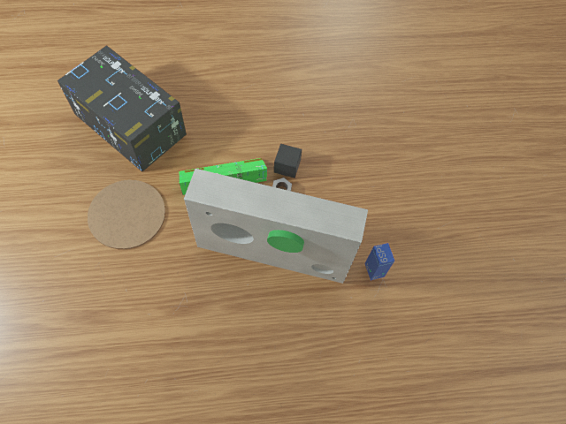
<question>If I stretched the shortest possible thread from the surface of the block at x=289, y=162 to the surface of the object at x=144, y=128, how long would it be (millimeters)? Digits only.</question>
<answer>142</answer>
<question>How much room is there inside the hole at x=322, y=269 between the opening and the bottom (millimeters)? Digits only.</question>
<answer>5</answer>
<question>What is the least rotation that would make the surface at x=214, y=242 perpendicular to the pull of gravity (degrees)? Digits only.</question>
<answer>90</answer>
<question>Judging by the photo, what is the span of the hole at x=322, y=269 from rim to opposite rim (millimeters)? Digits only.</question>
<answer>29</answer>
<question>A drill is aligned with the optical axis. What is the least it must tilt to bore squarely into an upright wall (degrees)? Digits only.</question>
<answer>64</answer>
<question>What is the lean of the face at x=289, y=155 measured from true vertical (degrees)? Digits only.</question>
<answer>90</answer>
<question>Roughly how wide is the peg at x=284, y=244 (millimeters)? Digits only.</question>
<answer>42</answer>
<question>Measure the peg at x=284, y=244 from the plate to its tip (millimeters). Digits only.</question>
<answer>8</answer>
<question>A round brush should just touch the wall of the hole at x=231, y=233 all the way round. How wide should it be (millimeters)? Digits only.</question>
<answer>53</answer>
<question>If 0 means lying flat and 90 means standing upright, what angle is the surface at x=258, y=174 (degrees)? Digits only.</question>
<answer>89</answer>
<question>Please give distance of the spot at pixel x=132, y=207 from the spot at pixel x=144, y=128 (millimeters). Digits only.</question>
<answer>111</answer>
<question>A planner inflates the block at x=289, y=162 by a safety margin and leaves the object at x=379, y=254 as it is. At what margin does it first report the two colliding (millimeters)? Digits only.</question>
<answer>158</answer>
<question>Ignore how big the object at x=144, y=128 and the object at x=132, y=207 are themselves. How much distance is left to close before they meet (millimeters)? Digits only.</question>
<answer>16</answer>
